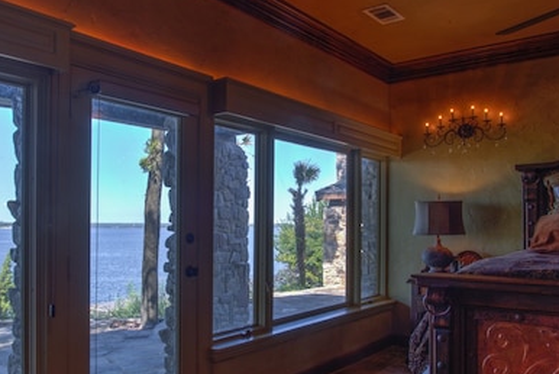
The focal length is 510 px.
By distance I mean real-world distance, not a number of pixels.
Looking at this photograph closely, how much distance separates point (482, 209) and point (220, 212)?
2590mm

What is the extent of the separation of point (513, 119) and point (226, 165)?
107 inches

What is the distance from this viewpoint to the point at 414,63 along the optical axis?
4.94 metres

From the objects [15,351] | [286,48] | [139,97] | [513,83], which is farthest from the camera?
[513,83]

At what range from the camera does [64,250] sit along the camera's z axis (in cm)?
228

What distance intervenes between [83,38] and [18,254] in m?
1.02

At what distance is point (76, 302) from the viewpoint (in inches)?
91.4

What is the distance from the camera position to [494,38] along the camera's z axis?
14.4 feet

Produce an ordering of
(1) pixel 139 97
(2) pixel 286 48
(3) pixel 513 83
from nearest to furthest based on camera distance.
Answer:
(1) pixel 139 97 → (2) pixel 286 48 → (3) pixel 513 83

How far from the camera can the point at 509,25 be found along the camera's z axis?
4.07 meters

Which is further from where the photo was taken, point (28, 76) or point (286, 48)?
point (286, 48)

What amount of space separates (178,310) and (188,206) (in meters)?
0.60

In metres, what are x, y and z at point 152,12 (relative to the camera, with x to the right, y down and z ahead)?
(-0.68, -0.93, 2.77)

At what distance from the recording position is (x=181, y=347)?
9.29 feet

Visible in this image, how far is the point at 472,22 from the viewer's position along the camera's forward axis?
13.2 feet

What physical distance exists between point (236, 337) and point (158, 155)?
1278 millimetres

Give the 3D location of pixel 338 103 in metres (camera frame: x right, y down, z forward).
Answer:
(0.49, -0.69, 4.36)

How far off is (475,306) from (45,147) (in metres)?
2.12

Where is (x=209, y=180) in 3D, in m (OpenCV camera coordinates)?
(-0.42, -0.04, 3.06)

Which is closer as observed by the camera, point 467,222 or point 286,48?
point 286,48

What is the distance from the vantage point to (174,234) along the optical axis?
2.89 meters

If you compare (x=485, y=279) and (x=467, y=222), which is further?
(x=467, y=222)

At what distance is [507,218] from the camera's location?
14.7 ft
